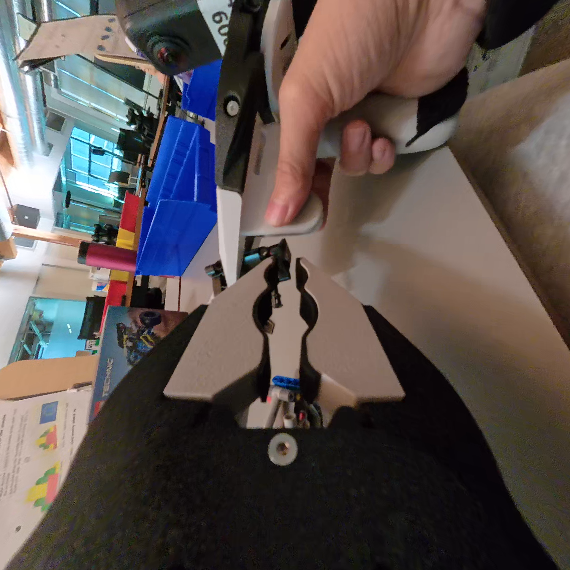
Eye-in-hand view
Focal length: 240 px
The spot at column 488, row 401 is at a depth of 11cm.
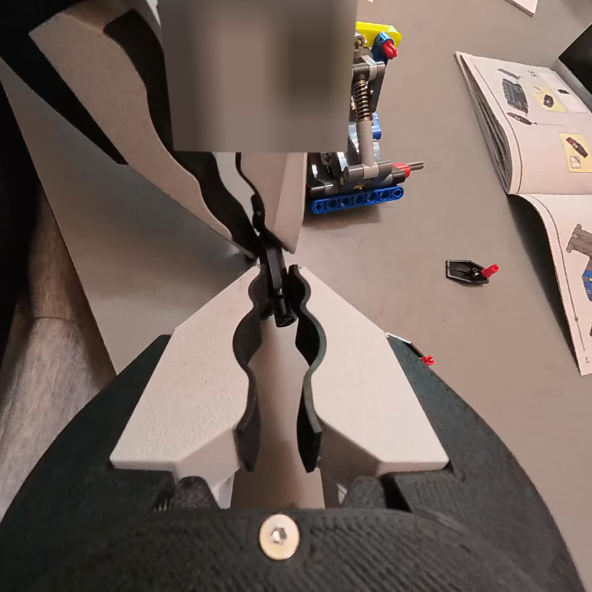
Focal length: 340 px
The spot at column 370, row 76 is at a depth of 16cm.
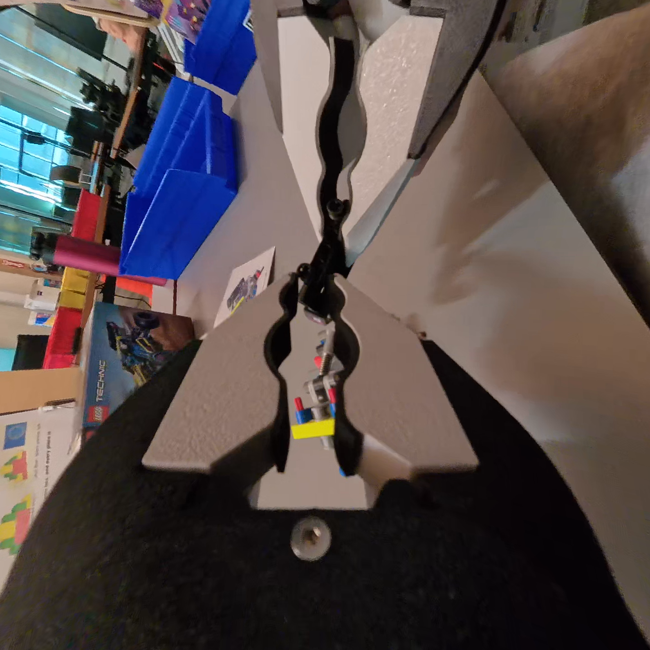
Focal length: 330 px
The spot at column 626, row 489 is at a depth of 14cm.
